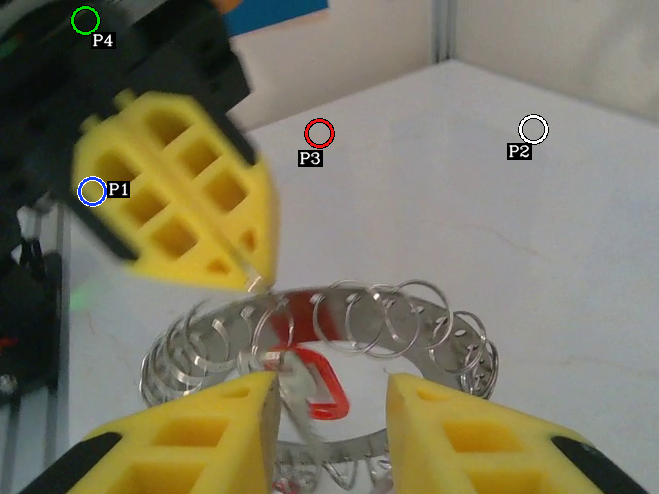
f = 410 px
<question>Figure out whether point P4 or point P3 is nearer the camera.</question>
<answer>point P4</answer>
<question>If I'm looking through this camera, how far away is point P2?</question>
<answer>20.9 inches</answer>
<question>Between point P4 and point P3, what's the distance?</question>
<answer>20.7 inches</answer>
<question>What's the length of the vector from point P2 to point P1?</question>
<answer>22.0 inches</answer>
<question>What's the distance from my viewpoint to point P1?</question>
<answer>4.2 inches</answer>
